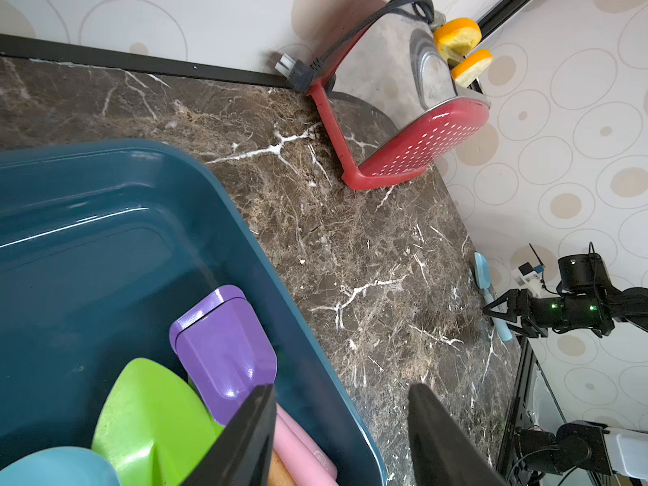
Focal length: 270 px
Checking point (267, 331) against point (591, 254), the farther from the camera turns out to be point (591, 254).
Relative to the camera, point (328, 35) sits at a depth of 44.6 cm.
Point (355, 435) sits 24.2 cm from the camera.
From point (355, 435) to point (357, 205) it is 30.7 cm.
Measured from the camera, point (399, 314) is 43.3 cm away.
